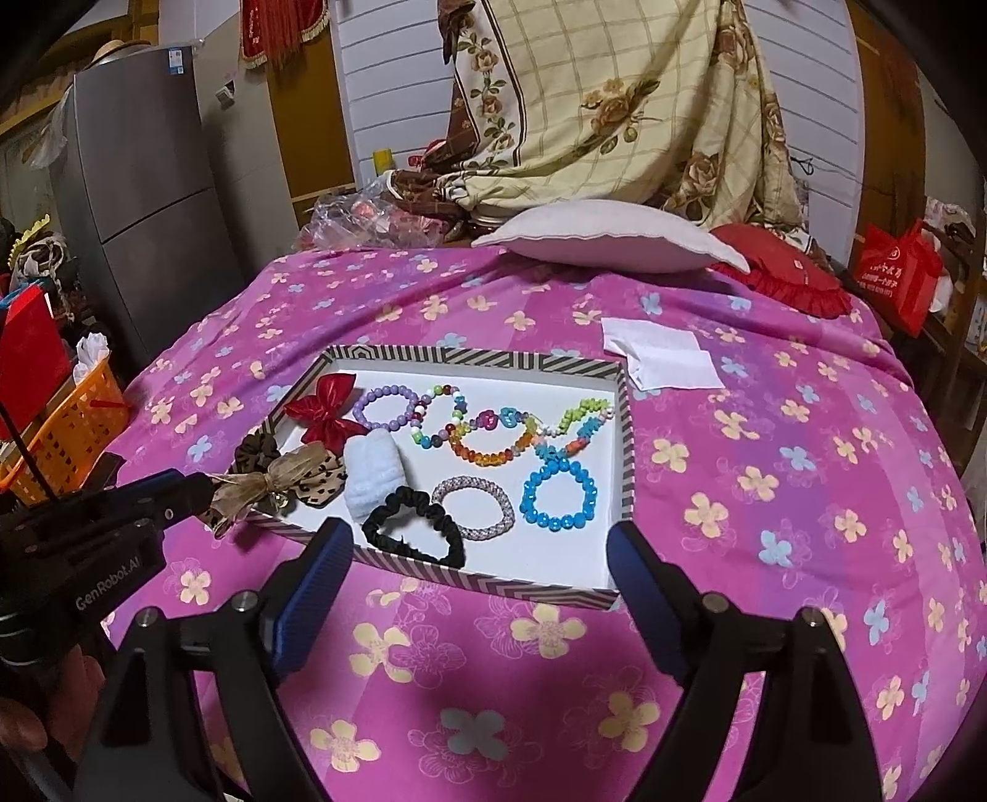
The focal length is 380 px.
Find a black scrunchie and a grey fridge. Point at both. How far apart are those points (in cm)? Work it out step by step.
Black scrunchie: pixel (402, 496), depth ≈ 25.9 cm
Grey fridge: pixel (176, 252), depth ≈ 94.2 cm
Offset in the image plane ≈ 123.1 cm
Depth offset = 94.2 - 25.9 = 68.3 cm
Straight-line distance = √(offset in the image plane² + depth offset²) = √(123.1² + 68.3²) = 140.8 cm
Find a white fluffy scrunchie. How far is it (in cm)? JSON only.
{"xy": [371, 458], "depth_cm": 27.6}
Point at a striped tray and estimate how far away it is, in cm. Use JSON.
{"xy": [470, 358], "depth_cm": 38.7}
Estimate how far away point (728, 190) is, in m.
0.677
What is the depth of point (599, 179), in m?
0.733
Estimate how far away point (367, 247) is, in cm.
85.4
